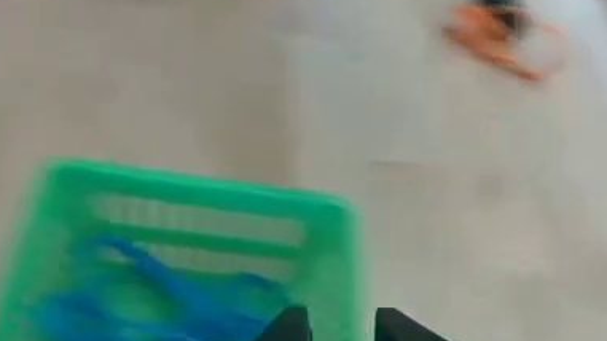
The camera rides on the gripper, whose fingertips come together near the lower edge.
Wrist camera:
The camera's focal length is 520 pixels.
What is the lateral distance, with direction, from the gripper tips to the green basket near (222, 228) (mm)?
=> Left by 37 mm
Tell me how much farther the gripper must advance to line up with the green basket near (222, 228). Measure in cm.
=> Around 9.5 cm
